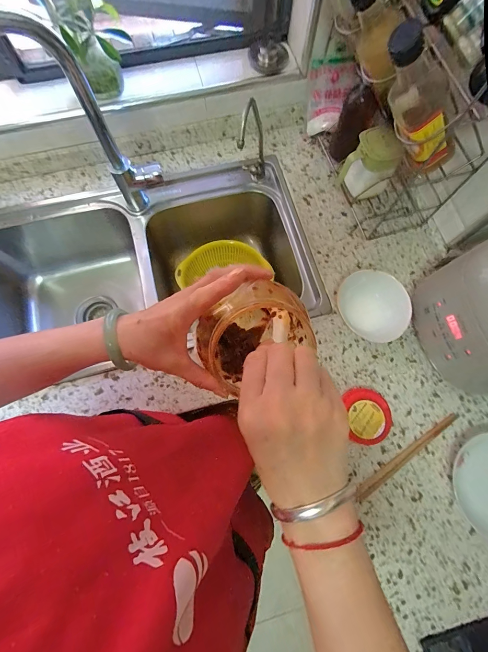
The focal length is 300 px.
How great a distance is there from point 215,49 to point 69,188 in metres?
0.436

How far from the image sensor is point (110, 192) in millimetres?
658

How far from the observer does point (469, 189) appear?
50.8cm

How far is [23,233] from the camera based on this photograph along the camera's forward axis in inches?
26.44

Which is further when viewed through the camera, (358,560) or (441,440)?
(441,440)

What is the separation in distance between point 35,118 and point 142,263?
1.105 ft

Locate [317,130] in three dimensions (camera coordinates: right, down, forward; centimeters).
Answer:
(16.2, -42.8, 65.5)

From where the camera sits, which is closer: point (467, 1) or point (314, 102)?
point (467, 1)

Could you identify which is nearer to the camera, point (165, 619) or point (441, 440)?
point (165, 619)

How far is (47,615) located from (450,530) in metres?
0.589

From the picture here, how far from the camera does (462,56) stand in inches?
14.73

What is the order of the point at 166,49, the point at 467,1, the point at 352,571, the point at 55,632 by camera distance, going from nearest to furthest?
the point at 55,632
the point at 352,571
the point at 467,1
the point at 166,49

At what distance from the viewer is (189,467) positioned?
347mm

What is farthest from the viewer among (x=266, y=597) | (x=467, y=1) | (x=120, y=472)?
(x=266, y=597)

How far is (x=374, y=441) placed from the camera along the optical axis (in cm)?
50.8

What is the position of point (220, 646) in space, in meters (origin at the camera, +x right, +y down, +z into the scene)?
(-0.020, 0.263, 0.245)

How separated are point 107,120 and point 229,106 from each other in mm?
256

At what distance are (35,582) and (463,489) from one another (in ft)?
2.337

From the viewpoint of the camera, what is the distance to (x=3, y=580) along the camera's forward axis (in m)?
0.153

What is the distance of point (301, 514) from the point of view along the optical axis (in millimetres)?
198

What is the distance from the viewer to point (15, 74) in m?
0.589

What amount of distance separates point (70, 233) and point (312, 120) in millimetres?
611

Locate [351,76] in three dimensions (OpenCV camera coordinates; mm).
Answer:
(214, -494, 591)
